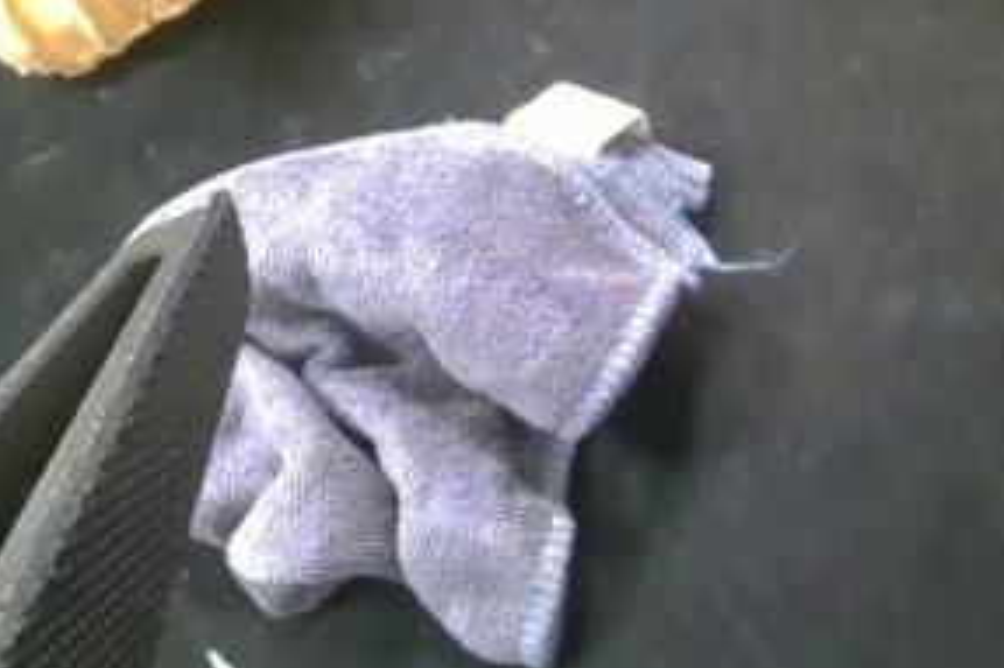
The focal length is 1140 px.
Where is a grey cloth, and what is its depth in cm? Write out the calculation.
Location: (477, 267)
Opposite edges: (433, 614), (479, 123)
Apparent size = sqrt((479 - 433)^2 + (614 - 123)^2) = 493 px
Real size ≈ 10.4 cm
Distance from the camera = focal length * real size / apparent size = 1140 * 10.4 / 493 = 24.0 cm
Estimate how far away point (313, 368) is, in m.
0.246
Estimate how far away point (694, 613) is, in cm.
24.1
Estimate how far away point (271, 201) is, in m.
0.234
